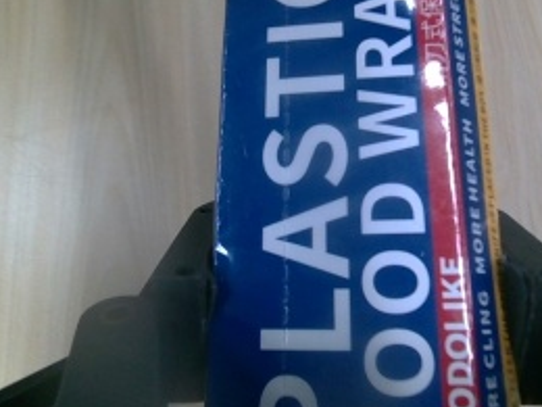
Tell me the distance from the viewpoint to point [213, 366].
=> 78 mm.
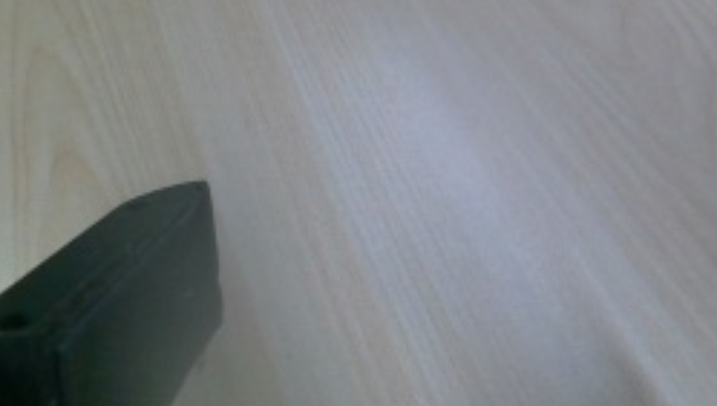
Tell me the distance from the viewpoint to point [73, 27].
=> 215 mm.
